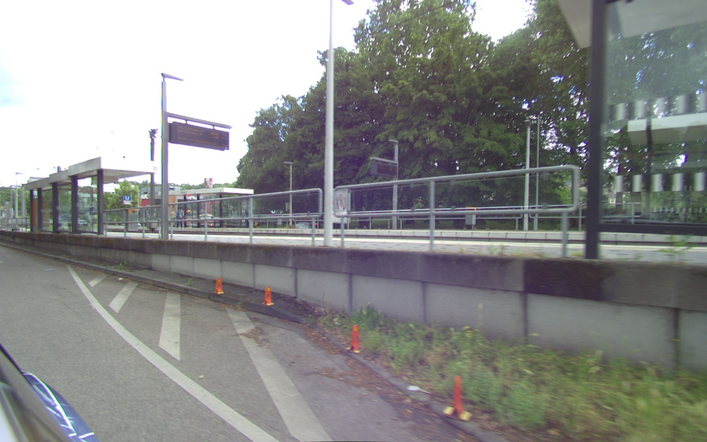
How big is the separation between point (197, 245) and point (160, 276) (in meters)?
1.85

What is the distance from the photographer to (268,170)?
3950 cm

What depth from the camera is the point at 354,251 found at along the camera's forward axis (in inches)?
203

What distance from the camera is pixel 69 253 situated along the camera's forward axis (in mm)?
15531

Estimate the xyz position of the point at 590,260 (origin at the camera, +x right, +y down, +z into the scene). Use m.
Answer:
(2.20, 0.36, 3.33)

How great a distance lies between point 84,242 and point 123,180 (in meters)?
3.72

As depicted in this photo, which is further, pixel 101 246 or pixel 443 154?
pixel 443 154

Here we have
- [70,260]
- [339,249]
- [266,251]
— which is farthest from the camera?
[70,260]

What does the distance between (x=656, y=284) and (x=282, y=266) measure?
4.82m

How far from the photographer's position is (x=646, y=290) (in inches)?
121

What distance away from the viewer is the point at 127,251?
1080 cm

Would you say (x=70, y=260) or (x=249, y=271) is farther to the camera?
(x=70, y=260)

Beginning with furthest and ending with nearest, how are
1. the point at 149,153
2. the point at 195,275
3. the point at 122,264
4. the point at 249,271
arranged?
the point at 149,153 → the point at 122,264 → the point at 195,275 → the point at 249,271

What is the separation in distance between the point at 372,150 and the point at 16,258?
74.8 feet

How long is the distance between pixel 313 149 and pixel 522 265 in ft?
106

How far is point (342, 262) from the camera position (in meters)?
5.30

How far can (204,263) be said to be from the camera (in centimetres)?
802

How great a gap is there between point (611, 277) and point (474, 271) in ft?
4.02

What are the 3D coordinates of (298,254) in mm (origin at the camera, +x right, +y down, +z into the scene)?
(-796, 542, 5893)

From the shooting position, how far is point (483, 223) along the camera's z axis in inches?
1401

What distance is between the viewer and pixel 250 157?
144ft

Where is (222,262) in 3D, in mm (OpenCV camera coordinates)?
(-2578, 842, 7536)

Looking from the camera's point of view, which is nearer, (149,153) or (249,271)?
(249,271)
